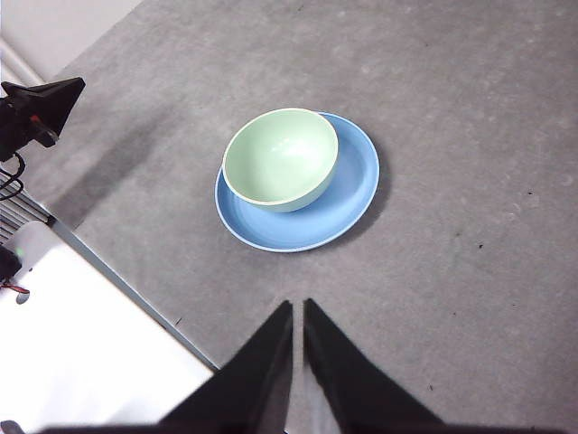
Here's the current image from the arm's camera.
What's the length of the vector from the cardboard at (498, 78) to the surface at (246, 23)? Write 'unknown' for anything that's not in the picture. unknown
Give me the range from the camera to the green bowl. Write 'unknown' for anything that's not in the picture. 51.3 cm
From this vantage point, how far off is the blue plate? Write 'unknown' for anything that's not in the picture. 47.2 cm
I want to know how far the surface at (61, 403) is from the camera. 43.6 cm
